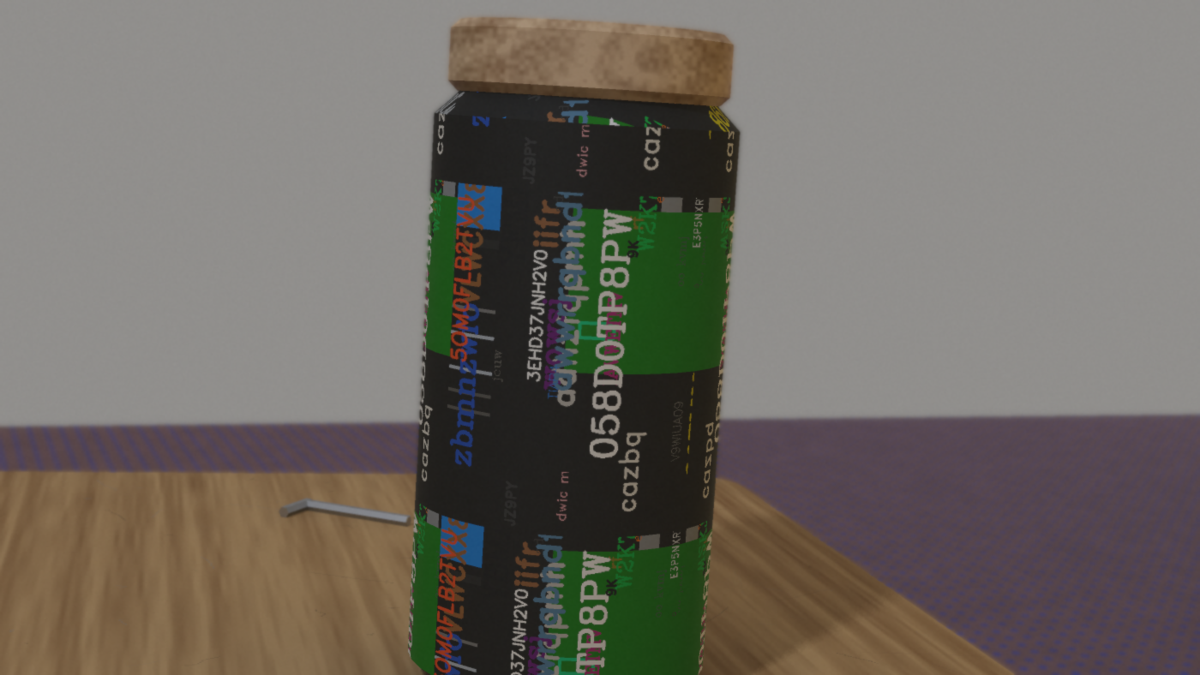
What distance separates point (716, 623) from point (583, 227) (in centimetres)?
13.8

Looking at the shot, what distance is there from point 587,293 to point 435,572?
70 millimetres

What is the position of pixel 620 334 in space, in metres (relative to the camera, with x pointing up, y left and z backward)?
(0.001, -0.004, -0.344)

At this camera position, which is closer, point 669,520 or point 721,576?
point 669,520

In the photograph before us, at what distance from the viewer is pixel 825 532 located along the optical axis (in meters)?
3.94

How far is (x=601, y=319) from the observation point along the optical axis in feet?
1.12

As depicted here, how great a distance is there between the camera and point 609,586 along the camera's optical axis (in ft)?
1.15

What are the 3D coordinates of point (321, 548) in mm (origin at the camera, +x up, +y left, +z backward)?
(-59, 78, -483)

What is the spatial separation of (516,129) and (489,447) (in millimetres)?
64

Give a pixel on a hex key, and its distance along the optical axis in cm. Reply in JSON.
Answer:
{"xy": [345, 511], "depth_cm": 52.0}

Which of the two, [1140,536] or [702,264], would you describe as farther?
[1140,536]

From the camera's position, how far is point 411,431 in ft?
15.84

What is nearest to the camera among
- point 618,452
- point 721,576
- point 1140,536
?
point 618,452

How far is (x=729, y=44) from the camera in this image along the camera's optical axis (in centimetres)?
35.8

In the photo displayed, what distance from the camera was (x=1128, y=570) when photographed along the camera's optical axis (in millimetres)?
3764

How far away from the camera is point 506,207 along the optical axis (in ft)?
1.12

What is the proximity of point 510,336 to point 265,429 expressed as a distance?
14.695 ft

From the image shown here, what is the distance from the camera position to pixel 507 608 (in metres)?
0.35
